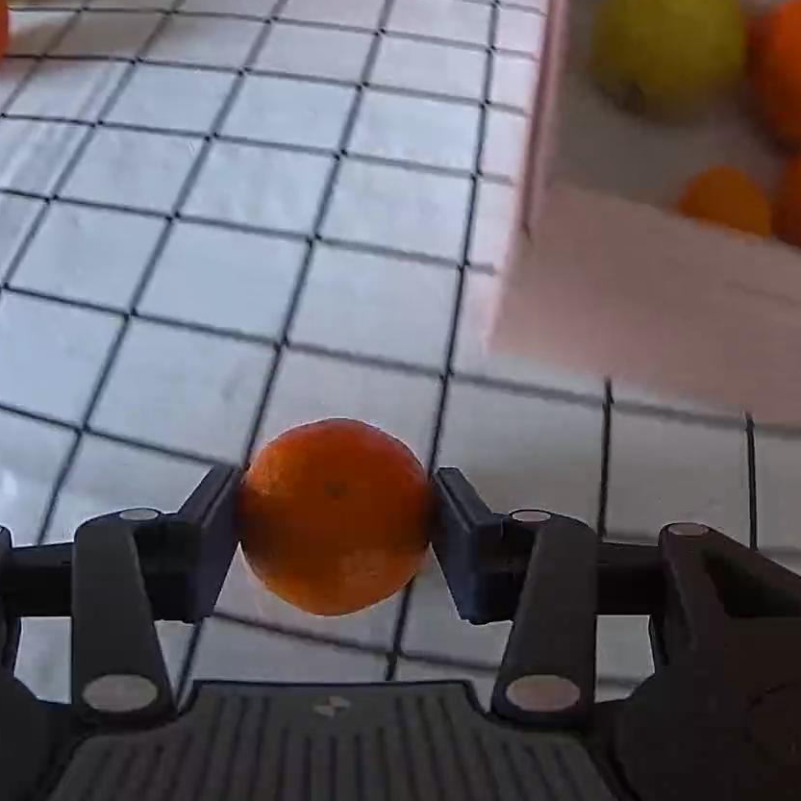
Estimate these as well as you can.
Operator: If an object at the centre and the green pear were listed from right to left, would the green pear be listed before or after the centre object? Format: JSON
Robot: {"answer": "before"}
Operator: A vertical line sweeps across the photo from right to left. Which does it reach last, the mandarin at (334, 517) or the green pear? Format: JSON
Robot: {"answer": "the mandarin"}
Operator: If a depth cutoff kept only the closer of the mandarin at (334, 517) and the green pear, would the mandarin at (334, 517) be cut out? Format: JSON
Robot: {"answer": "no"}
